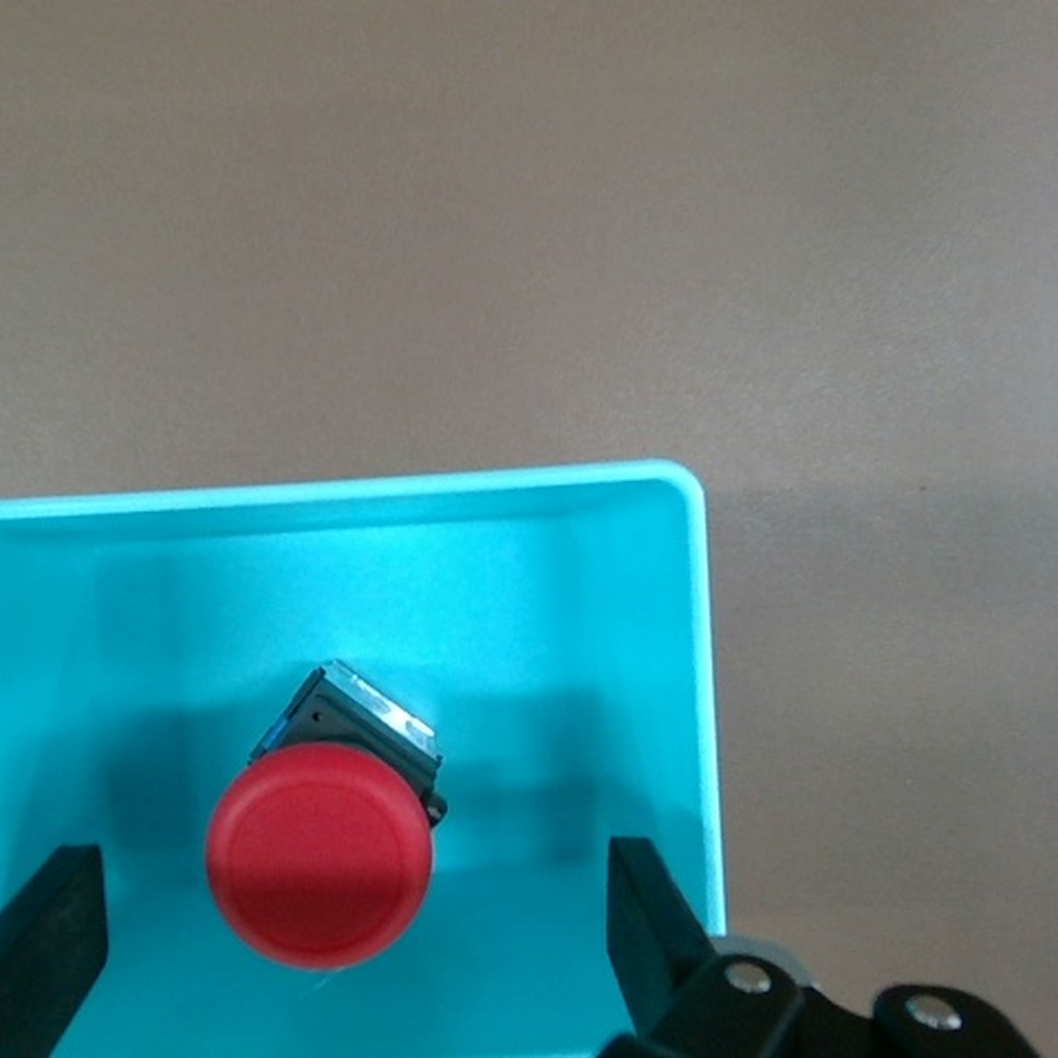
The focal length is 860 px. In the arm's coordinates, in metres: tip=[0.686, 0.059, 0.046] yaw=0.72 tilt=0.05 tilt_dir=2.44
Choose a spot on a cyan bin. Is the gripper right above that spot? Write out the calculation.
Cyan bin: pixel (298, 503)
Where the gripper would land: (361, 861)
Offset right in the picture ≈ -0.009 m
Offset up in the picture ≈ 0.069 m
Picture right, in the arm's axes = (cos(yaw), sin(yaw)) = (cos(0.72), sin(0.72)) = (0.752, 0.659)
Picture up, in the arm's axes = (-sin(yaw), cos(yaw)) = (-0.659, 0.752)
Move = offset right × picture right + offset up × picture up = -0.009 × (0.752, 0.659) + 0.069 × (-0.659, 0.752) = (-0.052, 0.046) m
Goal = tip + move = (0.686, 0.059) + (-0.052, 0.046) = (0.634, 0.105) m
Distance to move = √((-0.052)² + 0.046²) = 0.069 m
Lined up (within 0.02 m)? 0.069 ≥ 0.02, so no
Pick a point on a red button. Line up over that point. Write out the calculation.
Red button: pixel (322, 851)
Where the gripper would land: (361, 861)
Offset right in the picture ≈ -0.004 m
Offset up in the picture ≈ 0.011 m
Picture right, in the arm's axes = (cos(yaw), sin(yaw)) = (cos(0.72), sin(0.72)) = (0.752, 0.659)
Picture up, in the arm's axes = (-sin(yaw), cos(yaw)) = (-0.659, 0.752)
Move = offset right × picture right + offset up × picture up = -0.004 × (0.752, 0.659) + 0.011 × (-0.659, 0.752) = (-0.010, 0.006) m
Goal = tip + move = (0.686, 0.059) + (-0.010, 0.006) = (0.676, 0.065) m
Distance to move = √((-0.010)² + 0.006²) = 0.012 m
Lined up before moving (within 0.02 m)? 0.012 < 0.02, so yes
